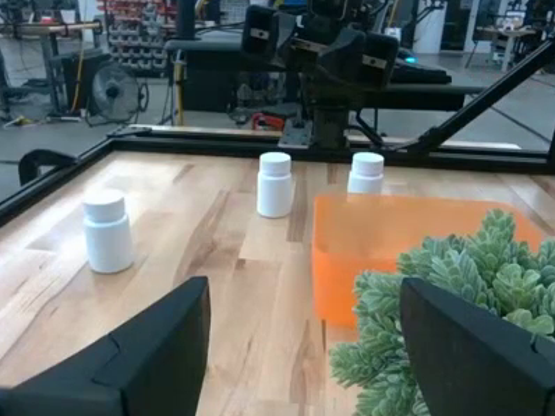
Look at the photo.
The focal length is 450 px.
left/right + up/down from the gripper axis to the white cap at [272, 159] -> left: 0.2 inches; down: 2.4 inches
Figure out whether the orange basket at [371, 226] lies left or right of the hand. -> right
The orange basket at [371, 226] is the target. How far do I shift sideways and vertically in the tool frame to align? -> right: 3.5 inches; down: 3.9 inches
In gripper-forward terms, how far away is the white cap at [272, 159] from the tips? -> 16.4 inches
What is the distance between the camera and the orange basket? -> 16.9 inches
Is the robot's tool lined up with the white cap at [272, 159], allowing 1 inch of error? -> nope
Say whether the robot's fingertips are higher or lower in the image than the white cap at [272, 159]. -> lower
